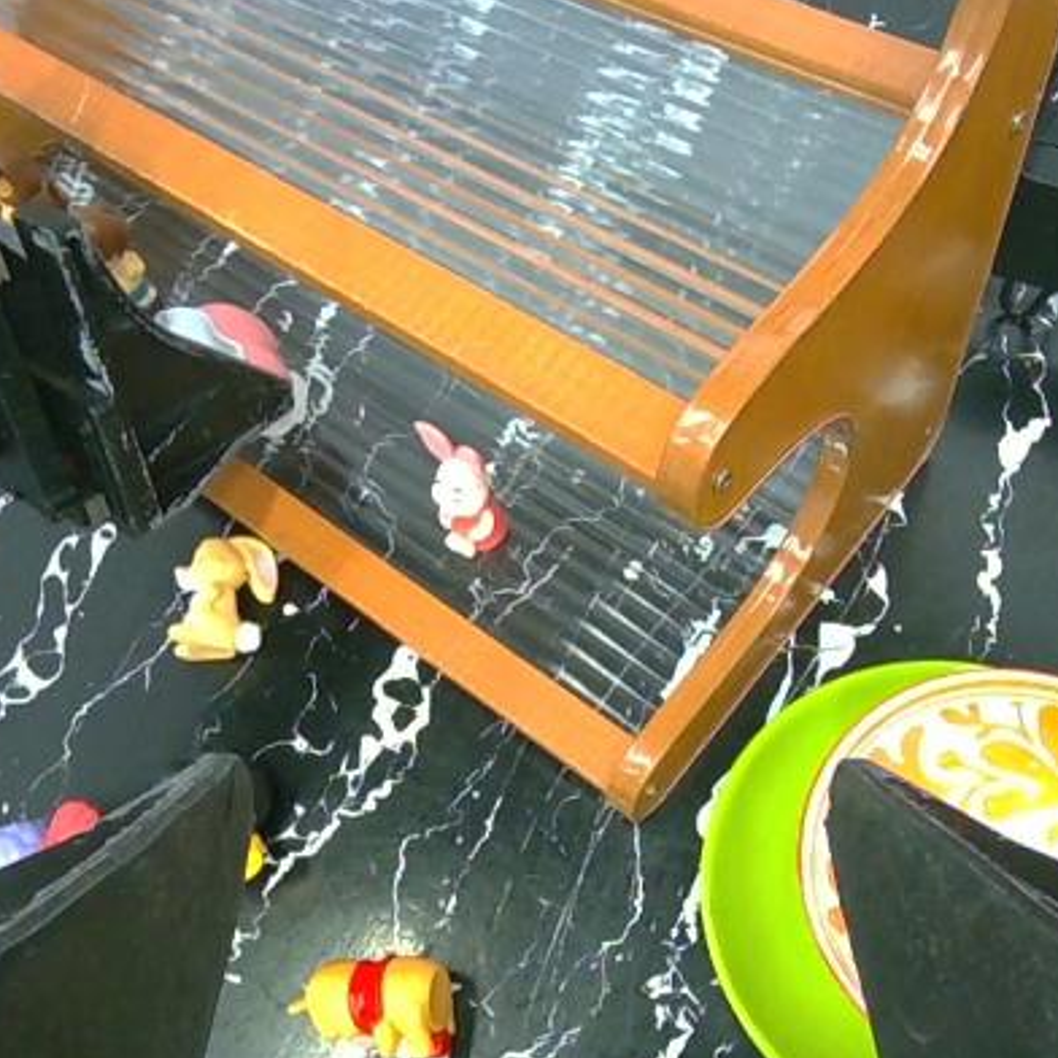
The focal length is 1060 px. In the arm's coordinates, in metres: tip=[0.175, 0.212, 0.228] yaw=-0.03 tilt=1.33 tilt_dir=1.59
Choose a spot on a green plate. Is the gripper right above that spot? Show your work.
Green plate: at (754, 908)
Going straight down, the gripper lands at: (676, 994)
Offset right in the image ≈ 0.026 m
Offset up in the image ≈ 0.024 m
Image right, in the arm's axes = (cos(yaw), sin(yaw)) = (cos(-0.03), sin(-0.03)) = (1.000, -0.030)
Image up, in the arm's axes = (-sin(yaw), cos(yaw)) = (0.030, 1.000)
Move = offset right × image right + offset up × image up = 0.026 × (1.000, -0.030) + 0.024 × (0.030, 1.000) = (0.027, 0.023) m
New position = tip + move = (0.175, 0.212) + (0.027, 0.023) = (0.202, 0.235) m
Length of the move = √(0.027² + 0.023²) = 0.035 m
Lined up (within 0.02 m)? 0.035 ≥ 0.02, so no
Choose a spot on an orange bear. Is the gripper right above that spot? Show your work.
Orange bear: at (379, 1010)
Going straight down, the gripper lands at: (676, 994)
Offset right in the image ≈ -0.090 m
Offset up in the image ≈ -0.007 m
Image right, in the arm's axes = (cos(yaw), sin(yaw)) = (cos(-0.03), sin(-0.03)) = (1.000, -0.030)
Image up, in the arm's axes = (-sin(yaw), cos(yaw)) = (0.030, 1.000)
Move = offset right × image right + offset up × image up = -0.090 × (1.000, -0.030) + (-0.007) × (0.030, 1.000) = (-0.090, -0.004) m
New position = tip + move = (0.175, 0.212) + (-0.090, -0.004) = (0.085, 0.208) m
Length of the move = √((-0.090)² + (-0.004)²) = 0.090 m
Lined up (within 0.02 m)? 0.090 ≥ 0.02, so no
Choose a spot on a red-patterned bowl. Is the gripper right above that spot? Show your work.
Red-patterned bowl: at (1037, 800)
Going straight down, the gripper lands at: (676, 994)
Offset right in the image ≈ 0.115 m
Offset up in the image ≈ 0.049 m
Image right, in the arm's axes = (cos(yaw), sin(yaw)) = (cos(-0.03), sin(-0.03)) = (1.000, -0.030)
Image up, in the arm's axes = (-sin(yaw), cos(yaw)) = (0.030, 1.000)
Move = offset right × image right + offset up × image up = 0.115 × (1.000, -0.030) + 0.049 × (0.030, 1.000) = (0.116, 0.046) m
New position = tip + move = (0.175, 0.212) + (0.116, 0.046) = (0.291, 0.258) m
Length of the move = √(0.116² + 0.046²) = 0.125 m
Lined up (within 0.02 m)? 0.125 ≥ 0.02, so no
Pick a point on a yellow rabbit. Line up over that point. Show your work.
Yellow rabbit: at (228, 595)
Going straight down, the gripper lands at: (676, 994)
Offset right in the image ≈ -0.163 m
Offset up in the image ≈ 0.149 m
Image right, in the arm's axes = (cos(yaw), sin(yaw)) = (cos(-0.03), sin(-0.03)) = (1.000, -0.030)
Image up, in the arm's axes = (-sin(yaw), cos(yaw)) = (0.030, 1.000)
Move = offset right × image right + offset up × image up = -0.163 × (1.000, -0.030) + 0.149 × (0.030, 1.000) = (-0.159, 0.154) m
New position = tip + move = (0.175, 0.212) + (-0.159, 0.154) = (0.016, 0.366) m
Length of the move = √((-0.159)² + 0.154²) = 0.221 m
Lined up before the move (within 0.02 m)? 0.221 ≥ 0.02, so no
